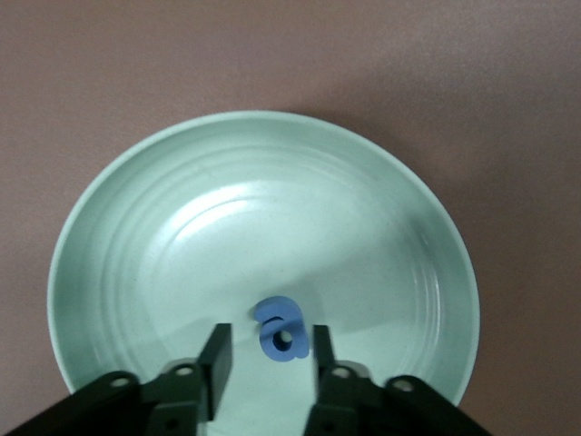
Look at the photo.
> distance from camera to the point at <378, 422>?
Around 10.5 centimetres.
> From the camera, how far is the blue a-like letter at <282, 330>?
Around 17.7 centimetres.
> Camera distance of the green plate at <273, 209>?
Around 17.3 centimetres.
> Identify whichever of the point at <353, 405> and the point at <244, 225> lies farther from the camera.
The point at <244, 225>.
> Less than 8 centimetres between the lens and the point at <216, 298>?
Nope.
